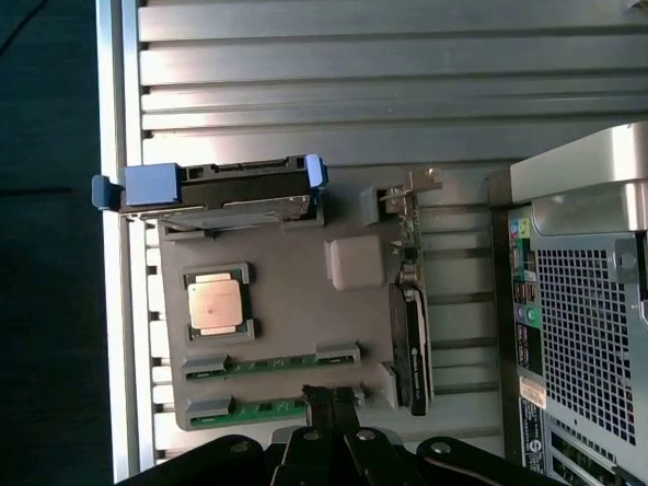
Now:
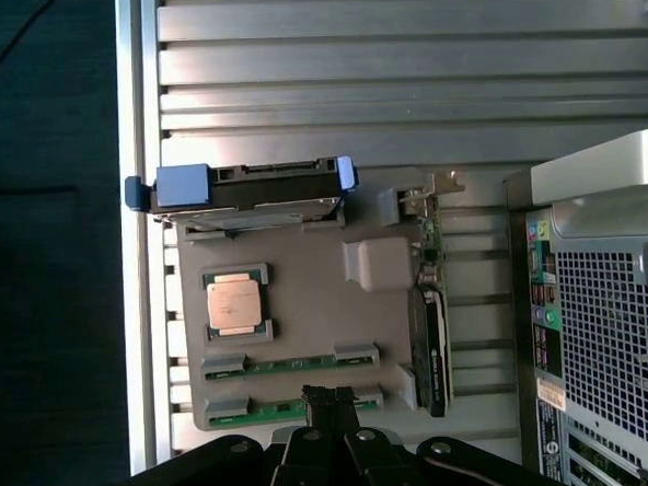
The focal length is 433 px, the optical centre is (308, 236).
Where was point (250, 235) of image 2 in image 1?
[231, 235]
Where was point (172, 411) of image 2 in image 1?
[155, 411]
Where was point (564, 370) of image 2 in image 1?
[544, 368]
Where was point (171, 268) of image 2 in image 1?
[153, 268]
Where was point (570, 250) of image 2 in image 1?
[549, 247]
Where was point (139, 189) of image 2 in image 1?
[108, 189]
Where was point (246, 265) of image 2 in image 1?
[227, 265]
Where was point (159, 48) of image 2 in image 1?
[140, 48]
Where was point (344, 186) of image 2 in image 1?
[312, 184]
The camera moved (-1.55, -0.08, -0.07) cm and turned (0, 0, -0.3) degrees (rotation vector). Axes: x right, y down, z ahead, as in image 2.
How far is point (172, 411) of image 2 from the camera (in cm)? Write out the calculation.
In image 1: (155, 411)
Lens distortion: small
With the camera's turn undone = (155, 411) rotated by (0, 0, 0.3) degrees = (154, 410)
Disparity in x = 154 - 172 = -18 px
Pixels from centre = 154 - 308 = -154 px
Depth = (focal length * move right - pixels from centre * move ahead) / disparity = (433 * (-1.55) - (-154) * (-0.07)) / (-18) = (-671.15 - 10.78) / (-18) = -681.93 / (-18) = 37.9 cm
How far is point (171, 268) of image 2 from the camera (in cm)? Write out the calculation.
In image 1: (153, 268)
Lens distortion: small
With the camera's turn undone = (153, 268) rotated by (0, 0, 0.3) degrees = (153, 267)
Disparity in x = 153 - 171 = -18 px
Pixels from centre = 153 - 308 = -155 px
Depth = (focal length * move right - pixels from centre * move ahead) / disparity = (433 * (-1.55) - (-155) * (-0.07)) / (-18) = (-671.15 - 10.85) / (-18) = -682 / (-18) = 37.9 cm
